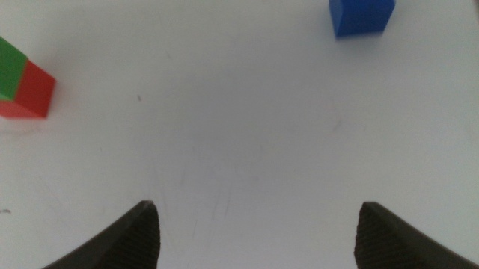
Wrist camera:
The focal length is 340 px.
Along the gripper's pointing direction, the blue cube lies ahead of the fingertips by 26.0 cm.
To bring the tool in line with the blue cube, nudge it right.
